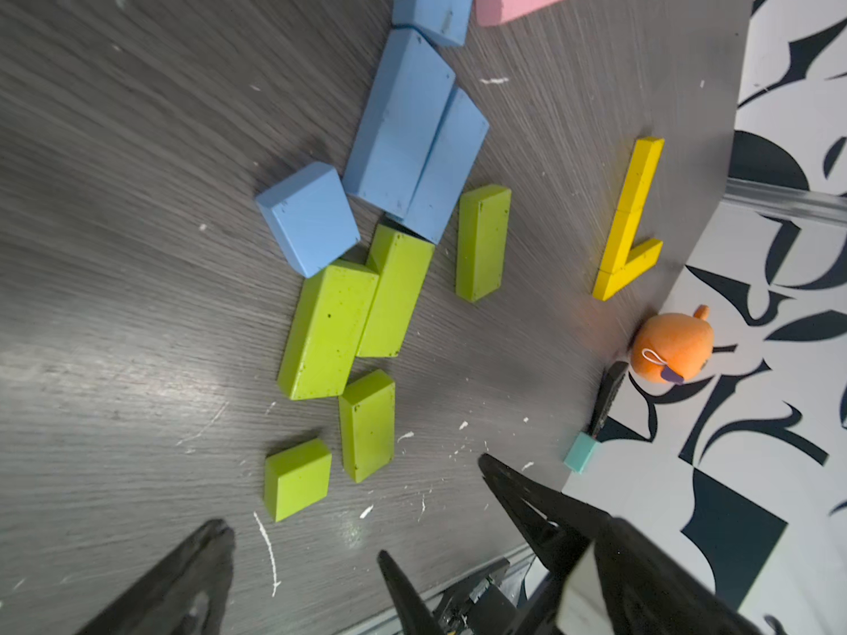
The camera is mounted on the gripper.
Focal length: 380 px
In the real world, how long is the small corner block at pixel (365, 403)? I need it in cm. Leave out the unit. 6.2
